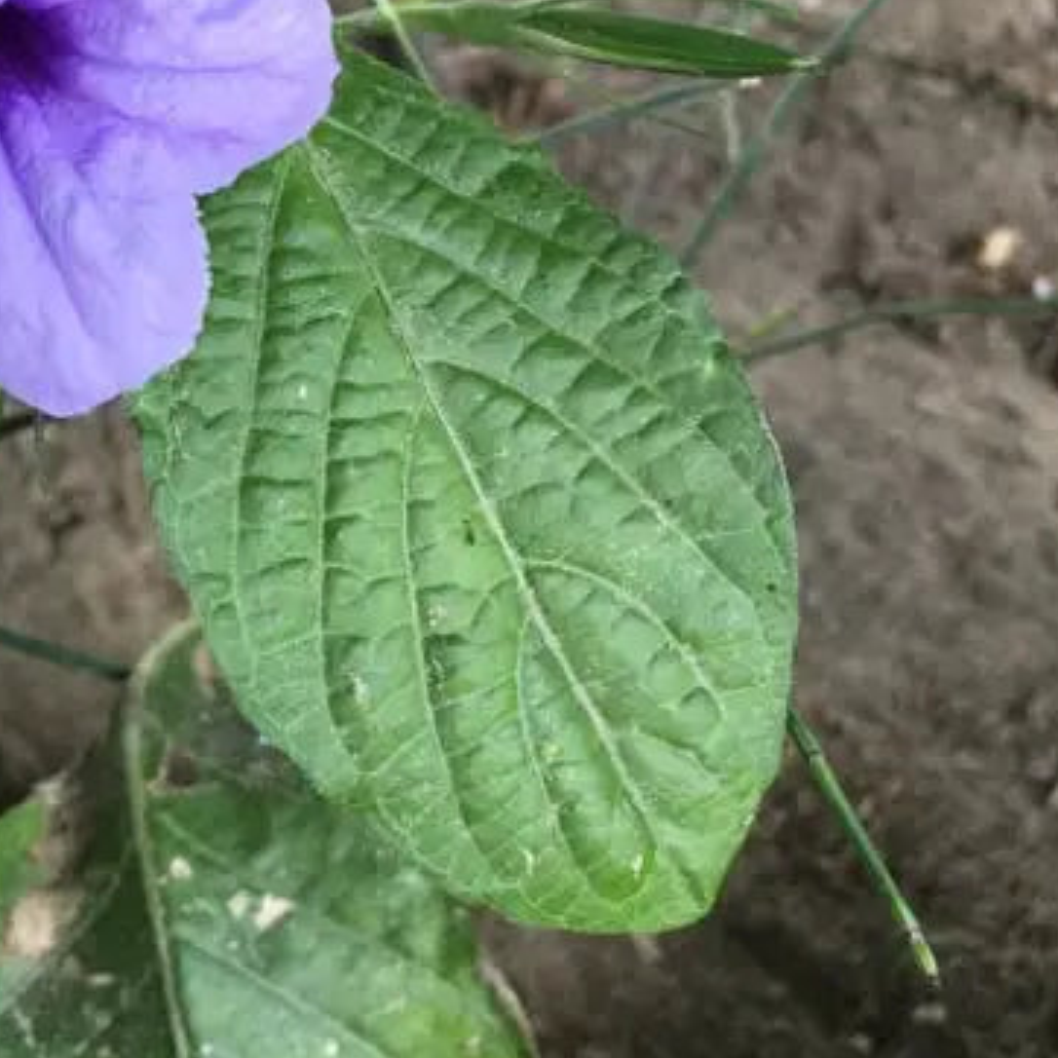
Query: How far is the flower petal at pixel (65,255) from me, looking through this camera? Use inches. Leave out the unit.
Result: 9.2
